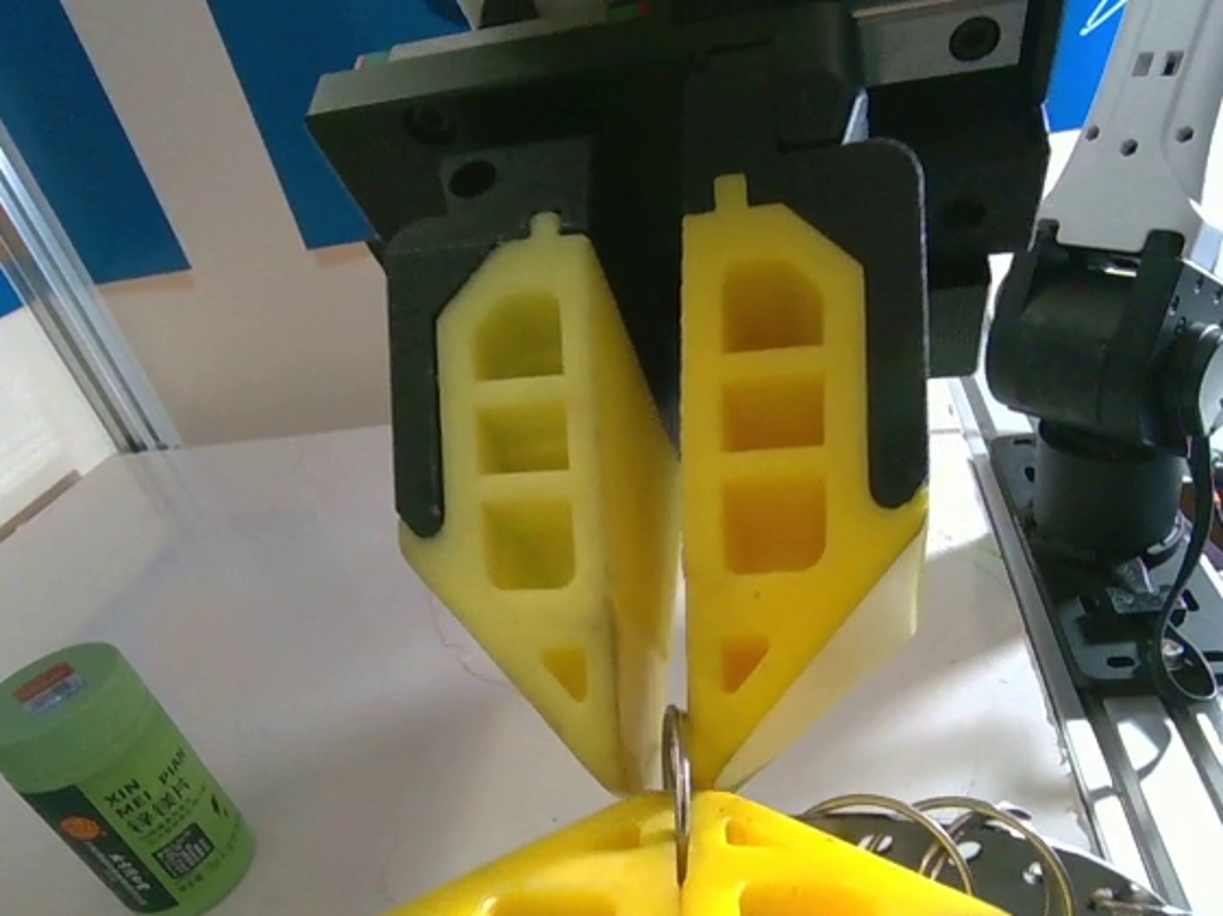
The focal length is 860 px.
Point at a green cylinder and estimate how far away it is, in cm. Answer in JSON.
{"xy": [72, 729], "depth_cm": 28.4}
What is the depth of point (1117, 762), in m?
0.32
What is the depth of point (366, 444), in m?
0.67
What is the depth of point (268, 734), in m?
0.41
